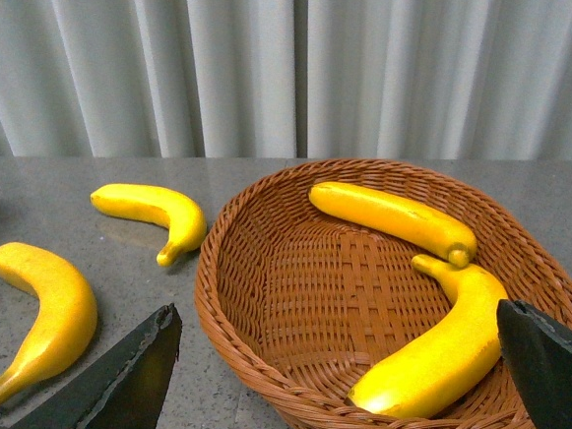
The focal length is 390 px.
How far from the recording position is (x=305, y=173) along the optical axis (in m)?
0.434

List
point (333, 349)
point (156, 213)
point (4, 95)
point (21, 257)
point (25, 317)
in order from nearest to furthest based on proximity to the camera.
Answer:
point (333, 349), point (25, 317), point (21, 257), point (156, 213), point (4, 95)

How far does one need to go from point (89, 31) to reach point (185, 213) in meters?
0.367

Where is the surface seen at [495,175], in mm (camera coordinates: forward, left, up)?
(590, -320, 59)

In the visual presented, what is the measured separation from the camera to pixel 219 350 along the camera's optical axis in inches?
8.36

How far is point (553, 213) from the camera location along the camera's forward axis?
0.479 metres

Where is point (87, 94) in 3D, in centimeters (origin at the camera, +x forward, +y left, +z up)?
(62.3, 31.2, 18.7)

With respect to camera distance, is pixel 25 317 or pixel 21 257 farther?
pixel 21 257

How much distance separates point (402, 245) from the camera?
391 millimetres

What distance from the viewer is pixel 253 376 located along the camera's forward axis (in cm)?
19.0

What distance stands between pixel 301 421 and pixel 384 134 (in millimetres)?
543

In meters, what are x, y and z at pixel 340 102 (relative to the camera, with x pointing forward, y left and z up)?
(0.633, -0.087, 0.179)

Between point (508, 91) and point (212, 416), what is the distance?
643 millimetres

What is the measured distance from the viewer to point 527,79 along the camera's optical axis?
1.993 ft

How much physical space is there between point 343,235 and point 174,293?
17.6cm

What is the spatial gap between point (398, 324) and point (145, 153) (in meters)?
0.568

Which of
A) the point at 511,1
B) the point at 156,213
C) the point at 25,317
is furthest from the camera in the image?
the point at 511,1

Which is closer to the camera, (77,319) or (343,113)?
(77,319)

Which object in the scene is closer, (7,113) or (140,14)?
(140,14)

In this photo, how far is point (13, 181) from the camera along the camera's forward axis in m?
0.594

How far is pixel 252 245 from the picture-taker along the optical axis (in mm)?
363

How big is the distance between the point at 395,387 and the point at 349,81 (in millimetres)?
515

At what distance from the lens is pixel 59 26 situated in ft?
1.882
